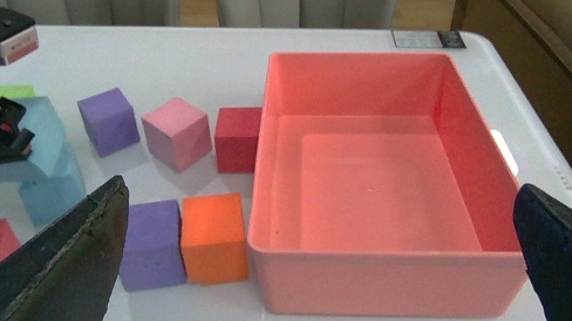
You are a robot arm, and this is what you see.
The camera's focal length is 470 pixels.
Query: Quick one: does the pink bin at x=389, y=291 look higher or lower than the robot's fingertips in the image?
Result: The pink bin at x=389, y=291 is lower in the image.
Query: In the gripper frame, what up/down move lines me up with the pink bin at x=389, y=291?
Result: You'd move 279 millimeters down.
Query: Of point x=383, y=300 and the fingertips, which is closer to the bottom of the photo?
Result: Point x=383, y=300 is closer to the bottom edge than the fingertips.
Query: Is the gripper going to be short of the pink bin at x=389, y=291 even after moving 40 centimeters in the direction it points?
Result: no
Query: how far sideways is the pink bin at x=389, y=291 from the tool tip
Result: Around 83 millimeters to the right.
